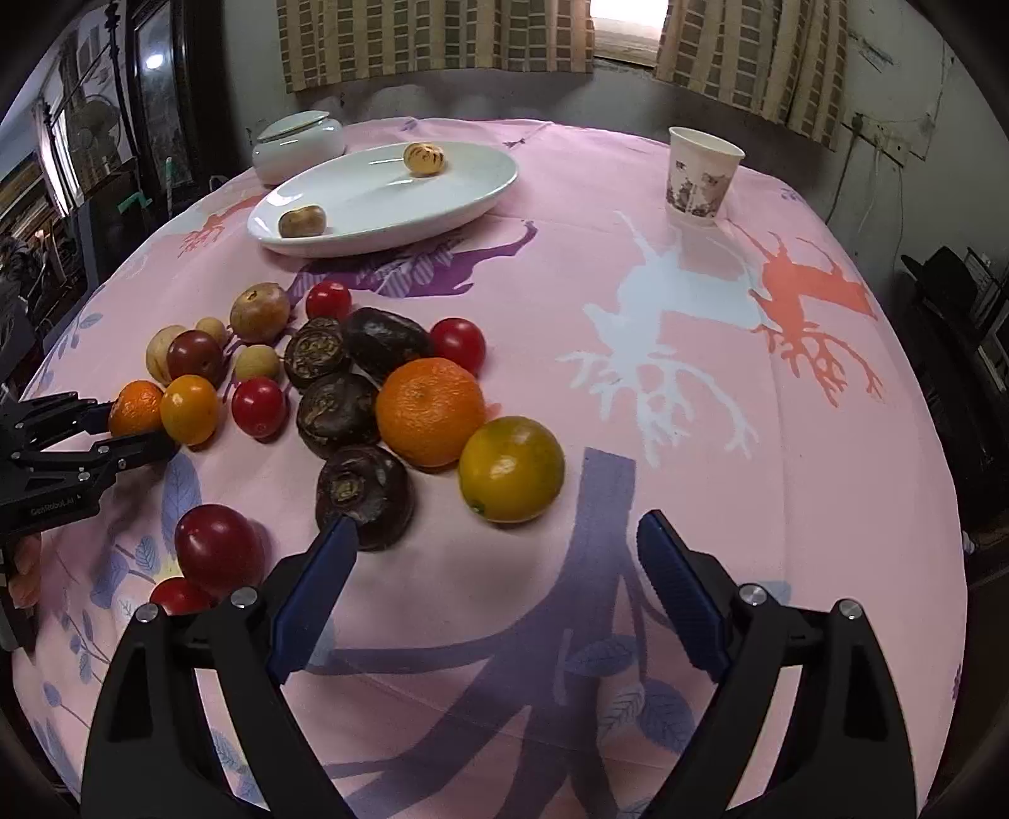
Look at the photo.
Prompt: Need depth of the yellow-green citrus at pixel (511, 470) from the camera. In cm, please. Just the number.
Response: 13

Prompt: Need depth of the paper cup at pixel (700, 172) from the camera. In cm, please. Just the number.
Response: 26

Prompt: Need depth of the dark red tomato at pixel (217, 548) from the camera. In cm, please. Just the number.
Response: 11

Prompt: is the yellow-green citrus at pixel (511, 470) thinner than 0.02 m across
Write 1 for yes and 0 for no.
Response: 0

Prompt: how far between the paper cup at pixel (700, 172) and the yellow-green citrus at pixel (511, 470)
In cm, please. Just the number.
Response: 31

